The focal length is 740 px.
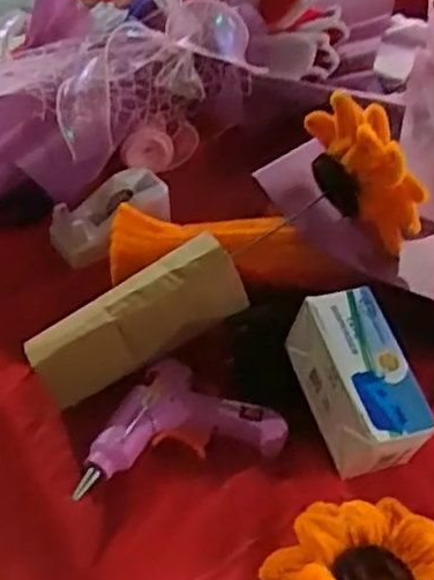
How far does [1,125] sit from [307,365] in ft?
1.043

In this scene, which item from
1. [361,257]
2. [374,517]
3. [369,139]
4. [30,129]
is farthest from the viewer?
[30,129]

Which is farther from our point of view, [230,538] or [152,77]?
[152,77]

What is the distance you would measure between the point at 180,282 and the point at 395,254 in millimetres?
156

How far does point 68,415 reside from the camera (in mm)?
524

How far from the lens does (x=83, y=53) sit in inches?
25.40

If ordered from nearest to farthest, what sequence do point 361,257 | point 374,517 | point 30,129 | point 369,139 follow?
point 374,517 < point 369,139 < point 361,257 < point 30,129

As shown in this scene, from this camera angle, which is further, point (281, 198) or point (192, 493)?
point (281, 198)

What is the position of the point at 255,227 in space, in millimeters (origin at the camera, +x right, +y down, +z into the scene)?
(29, -48, 582)

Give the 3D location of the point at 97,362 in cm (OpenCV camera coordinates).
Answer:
(-8.3, 5.0, 50.9)

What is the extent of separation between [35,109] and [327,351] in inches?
12.39

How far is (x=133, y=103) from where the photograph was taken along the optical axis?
25.66 inches

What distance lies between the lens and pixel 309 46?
2.230 ft

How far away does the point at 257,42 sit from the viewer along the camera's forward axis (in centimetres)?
68.8

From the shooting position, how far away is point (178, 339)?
0.531 metres

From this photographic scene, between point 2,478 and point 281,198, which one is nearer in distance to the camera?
point 2,478

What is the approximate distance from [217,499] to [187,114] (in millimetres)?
370

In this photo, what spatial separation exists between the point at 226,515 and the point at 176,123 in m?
0.383

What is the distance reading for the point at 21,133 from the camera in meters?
0.609

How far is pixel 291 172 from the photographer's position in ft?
1.960

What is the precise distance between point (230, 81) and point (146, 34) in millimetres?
84

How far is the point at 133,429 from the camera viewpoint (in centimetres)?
47.8

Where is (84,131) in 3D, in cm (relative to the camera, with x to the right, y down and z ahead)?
(-11.2, -13.4, 63.3)
